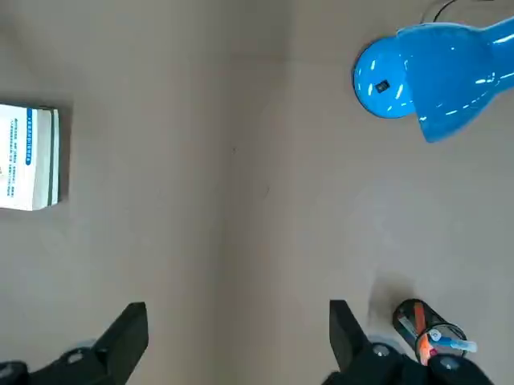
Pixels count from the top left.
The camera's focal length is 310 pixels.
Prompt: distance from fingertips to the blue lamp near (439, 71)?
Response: ~232 mm

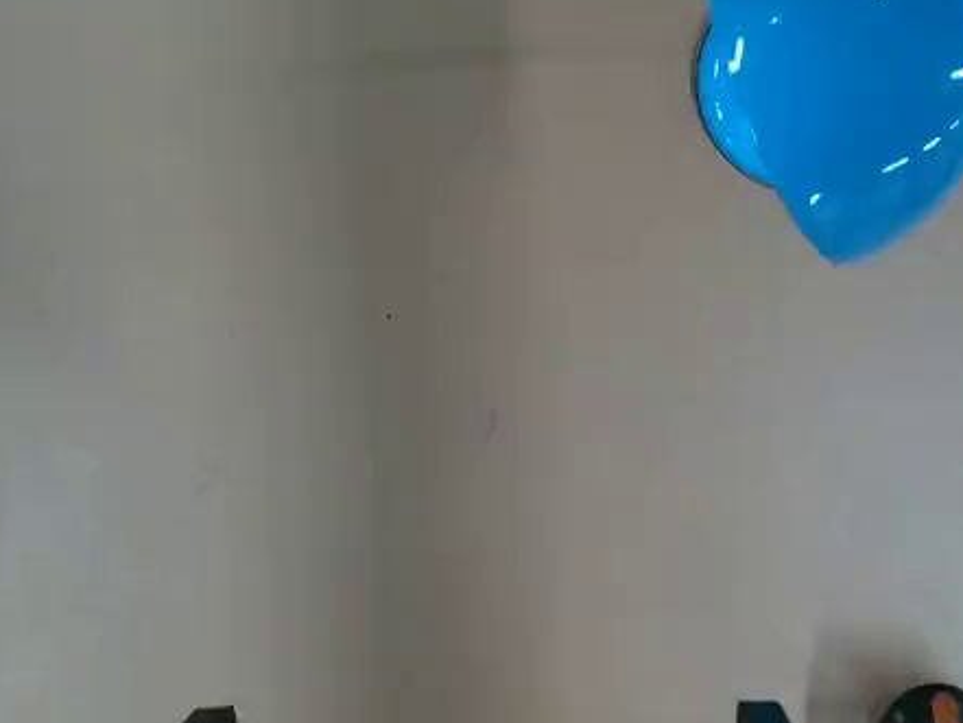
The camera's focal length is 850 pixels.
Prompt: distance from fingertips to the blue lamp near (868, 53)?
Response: ~199 mm

